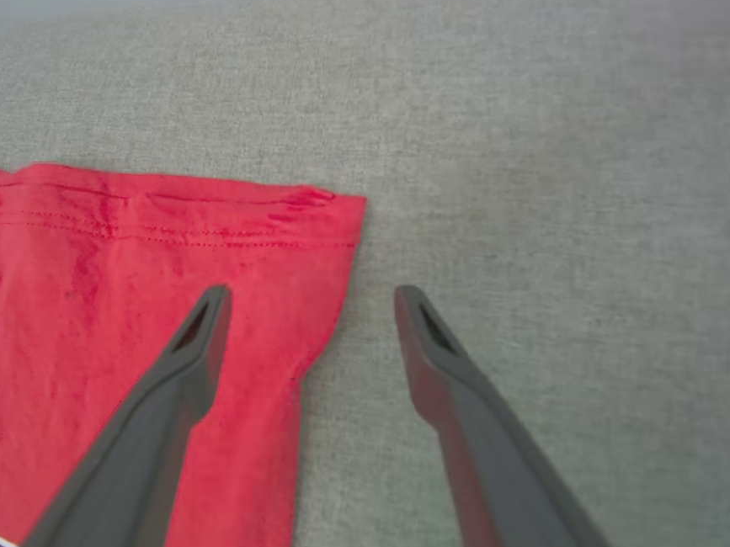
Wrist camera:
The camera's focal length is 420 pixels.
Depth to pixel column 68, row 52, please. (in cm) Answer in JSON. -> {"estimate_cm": 19.2}
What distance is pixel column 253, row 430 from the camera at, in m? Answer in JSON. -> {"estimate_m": 0.147}
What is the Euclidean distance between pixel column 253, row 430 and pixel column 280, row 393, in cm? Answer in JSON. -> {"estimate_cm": 1.7}
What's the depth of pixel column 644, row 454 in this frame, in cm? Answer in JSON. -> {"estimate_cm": 14.1}
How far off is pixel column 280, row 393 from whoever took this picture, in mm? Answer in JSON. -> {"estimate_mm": 148}
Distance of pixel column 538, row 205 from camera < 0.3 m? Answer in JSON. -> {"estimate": true}
